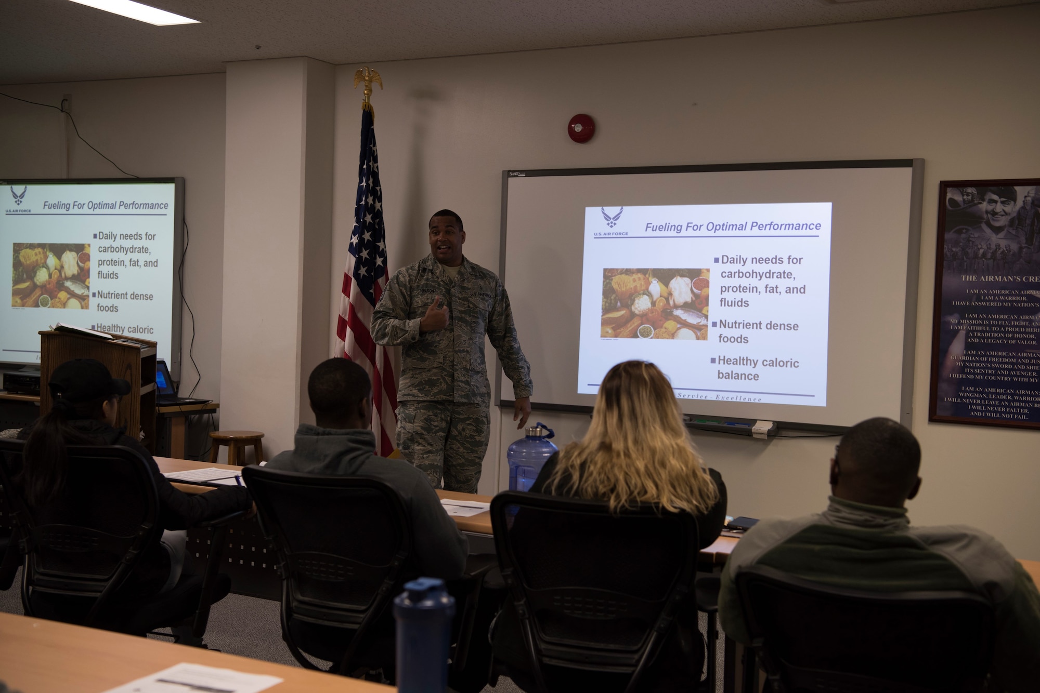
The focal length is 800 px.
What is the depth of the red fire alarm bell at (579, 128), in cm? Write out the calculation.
Edge pixels: (581, 113), (581, 143)
Real size ≈ 16.6 cm
Size in pixels = 143 - 113 = 30 px
Depth = focal length · real size / size in pixels = 800 · 16.6 / 30 = 442.7 cm
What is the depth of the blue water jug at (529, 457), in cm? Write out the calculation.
Edge pixels: (552, 430), (508, 489)
Real size ≈ 38.0 cm
Size in pixels = √((552 - 508)² + (489 - 430)²) = 74 px
Depth = focal length · real size / size in pixels = 800 · 38.0 / 74 = 410.8 cm
